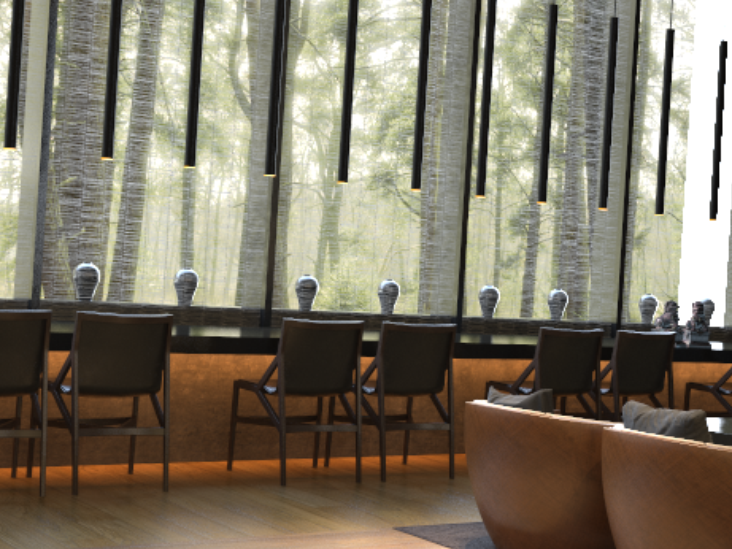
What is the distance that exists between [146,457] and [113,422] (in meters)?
0.57

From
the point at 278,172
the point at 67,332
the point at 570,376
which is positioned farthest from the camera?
the point at 278,172

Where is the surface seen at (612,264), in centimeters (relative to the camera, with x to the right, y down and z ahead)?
(190, -8, 1076)

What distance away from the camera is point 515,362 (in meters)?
8.75

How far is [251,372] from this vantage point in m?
7.84

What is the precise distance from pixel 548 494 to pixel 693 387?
4.07 m

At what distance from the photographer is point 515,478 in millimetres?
5266

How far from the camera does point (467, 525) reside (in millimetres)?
6098

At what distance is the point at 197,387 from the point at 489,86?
2.59 meters

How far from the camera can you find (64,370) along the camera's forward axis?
662 centimetres

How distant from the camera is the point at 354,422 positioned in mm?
7276

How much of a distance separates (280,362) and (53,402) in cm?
118

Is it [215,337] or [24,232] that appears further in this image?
[24,232]

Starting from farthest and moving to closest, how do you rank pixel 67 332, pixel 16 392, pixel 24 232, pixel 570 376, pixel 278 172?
pixel 278 172 → pixel 24 232 → pixel 570 376 → pixel 67 332 → pixel 16 392

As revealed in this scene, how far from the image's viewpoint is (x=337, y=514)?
6.26 meters

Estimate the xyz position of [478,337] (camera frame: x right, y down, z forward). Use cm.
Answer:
(72, 40, 898)

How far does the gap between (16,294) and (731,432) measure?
4.56m

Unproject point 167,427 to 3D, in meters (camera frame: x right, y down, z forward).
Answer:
(-0.92, 0.72, 6.72)

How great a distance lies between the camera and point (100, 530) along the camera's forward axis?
18.6 ft

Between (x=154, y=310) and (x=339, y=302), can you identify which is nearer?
(x=154, y=310)

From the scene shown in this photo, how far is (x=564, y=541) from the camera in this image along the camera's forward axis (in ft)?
17.2

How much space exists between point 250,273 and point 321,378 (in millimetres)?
2128

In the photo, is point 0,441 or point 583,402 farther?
point 583,402
